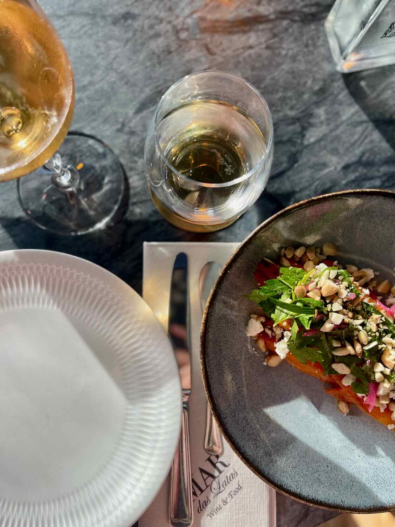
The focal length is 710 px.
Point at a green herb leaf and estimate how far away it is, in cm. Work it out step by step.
Location: (292, 307)
Opposite edges: (269, 299), (314, 313)
Span in pixels = √((314 - 269)² + (313 - 299)²) = 47 px
Actual span ≈ 3.0 cm
Depth = focal length × actual span / span in pixels = 710 × 3.0 / 47 = 45.3 cm
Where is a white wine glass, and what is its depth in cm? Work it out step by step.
Location: (209, 151)
Opposite edges: (191, 230), (223, 72)
Span in pixels = √((223 - 191)² + (230 - 72)²) = 161 px
Actual span ≈ 10.7 cm
Depth = focal length × actual span / span in pixels = 710 × 10.7 / 161 = 47.2 cm
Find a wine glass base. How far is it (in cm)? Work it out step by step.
Location: (87, 193)
Opposite edges: (32, 220), (117, 159)
Span in pixels = √((117 - 32)² + (220 - 159)²) = 105 px
Actual span ≈ 7.7 cm
Depth = focal length × actual span / span in pixels = 710 × 7.7 / 105 = 52.1 cm
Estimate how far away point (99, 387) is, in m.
0.49
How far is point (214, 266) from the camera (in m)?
0.51
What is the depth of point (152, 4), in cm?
52.7
